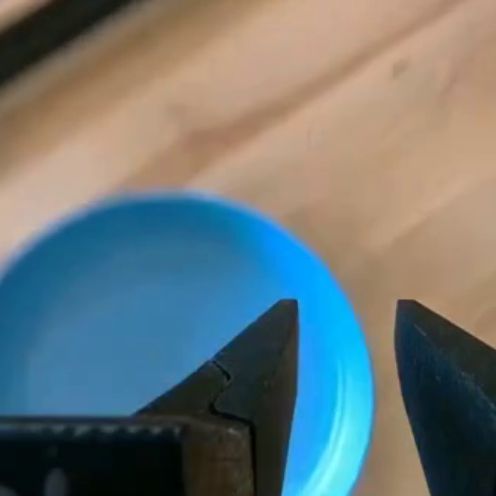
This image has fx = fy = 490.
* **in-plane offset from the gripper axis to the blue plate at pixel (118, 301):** left 4.3in, down 2.5in
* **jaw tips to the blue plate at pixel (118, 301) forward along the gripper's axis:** 5.1in
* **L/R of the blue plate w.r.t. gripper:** left
